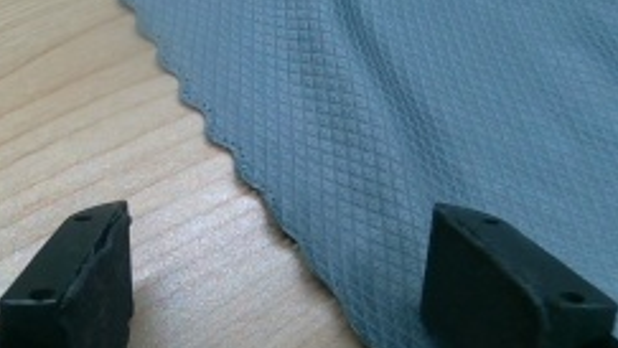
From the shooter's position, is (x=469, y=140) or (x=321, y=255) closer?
(x=321, y=255)

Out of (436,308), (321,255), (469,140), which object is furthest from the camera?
(469,140)

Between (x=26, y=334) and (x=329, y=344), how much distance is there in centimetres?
5.9

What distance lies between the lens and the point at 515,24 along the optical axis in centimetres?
16.3

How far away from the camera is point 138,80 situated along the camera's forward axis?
136 millimetres

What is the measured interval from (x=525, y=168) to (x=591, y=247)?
0.022m

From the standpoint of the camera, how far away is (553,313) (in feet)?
0.222

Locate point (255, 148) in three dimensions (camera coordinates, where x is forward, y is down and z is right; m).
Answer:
(0.128, -0.006, -0.013)

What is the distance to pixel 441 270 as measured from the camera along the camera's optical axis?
0.296 feet

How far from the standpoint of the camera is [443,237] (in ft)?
0.293

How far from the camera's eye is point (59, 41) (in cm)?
14.0

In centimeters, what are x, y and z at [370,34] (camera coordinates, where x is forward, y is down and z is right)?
(15.5, -3.7, 1.6)

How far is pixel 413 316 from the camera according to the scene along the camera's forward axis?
0.110 m

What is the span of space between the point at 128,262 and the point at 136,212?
0.079 ft

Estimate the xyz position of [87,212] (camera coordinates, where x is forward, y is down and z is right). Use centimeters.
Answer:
(8.6, 0.6, -3.6)

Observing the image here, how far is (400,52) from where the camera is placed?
152 mm

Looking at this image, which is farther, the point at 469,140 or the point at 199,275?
the point at 469,140

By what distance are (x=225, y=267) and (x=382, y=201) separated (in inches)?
1.49

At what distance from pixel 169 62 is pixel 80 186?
0.138 ft

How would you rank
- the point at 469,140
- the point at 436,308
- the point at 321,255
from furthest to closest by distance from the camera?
the point at 469,140 → the point at 321,255 → the point at 436,308

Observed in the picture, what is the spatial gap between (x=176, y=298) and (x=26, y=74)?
73 millimetres

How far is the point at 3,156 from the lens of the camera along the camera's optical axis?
118 millimetres

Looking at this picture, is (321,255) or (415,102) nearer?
(321,255)
